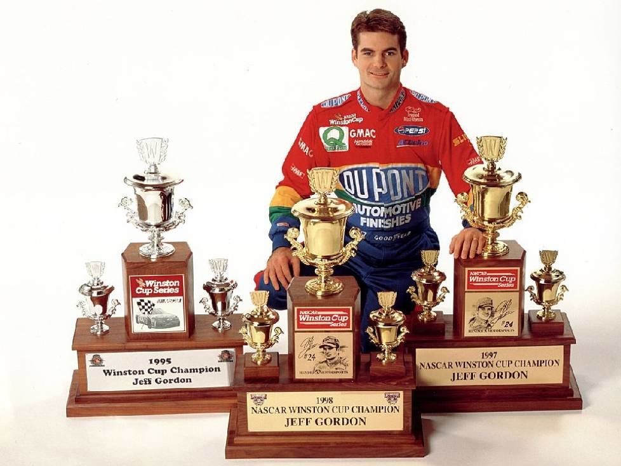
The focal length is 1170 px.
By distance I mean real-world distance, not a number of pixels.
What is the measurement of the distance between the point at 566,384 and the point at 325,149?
4.28 feet

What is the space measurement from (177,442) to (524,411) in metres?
1.27

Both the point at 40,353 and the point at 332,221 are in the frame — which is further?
the point at 40,353

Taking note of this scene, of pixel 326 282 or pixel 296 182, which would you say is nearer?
pixel 326 282

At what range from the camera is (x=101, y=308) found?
4355 mm

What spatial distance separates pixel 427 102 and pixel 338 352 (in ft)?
4.01

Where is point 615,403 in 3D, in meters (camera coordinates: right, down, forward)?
(1.13, 0.63, 4.35)

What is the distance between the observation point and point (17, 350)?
4848 millimetres

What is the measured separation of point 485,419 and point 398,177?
1.02m

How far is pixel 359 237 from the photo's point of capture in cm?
404

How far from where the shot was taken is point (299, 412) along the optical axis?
3.99 meters

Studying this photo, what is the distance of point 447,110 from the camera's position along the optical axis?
464 centimetres

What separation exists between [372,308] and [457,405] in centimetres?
60

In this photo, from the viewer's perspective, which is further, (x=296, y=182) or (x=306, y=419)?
(x=296, y=182)

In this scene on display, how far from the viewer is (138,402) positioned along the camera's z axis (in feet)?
14.2

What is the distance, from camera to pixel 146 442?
13.6ft

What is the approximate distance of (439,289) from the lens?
4324 mm

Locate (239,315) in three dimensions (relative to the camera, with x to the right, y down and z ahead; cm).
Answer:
(-27, 32, 448)

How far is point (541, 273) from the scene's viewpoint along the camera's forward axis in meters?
4.34

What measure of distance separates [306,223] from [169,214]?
0.60 metres

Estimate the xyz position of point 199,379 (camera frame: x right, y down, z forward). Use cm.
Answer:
(-41, 54, 434)
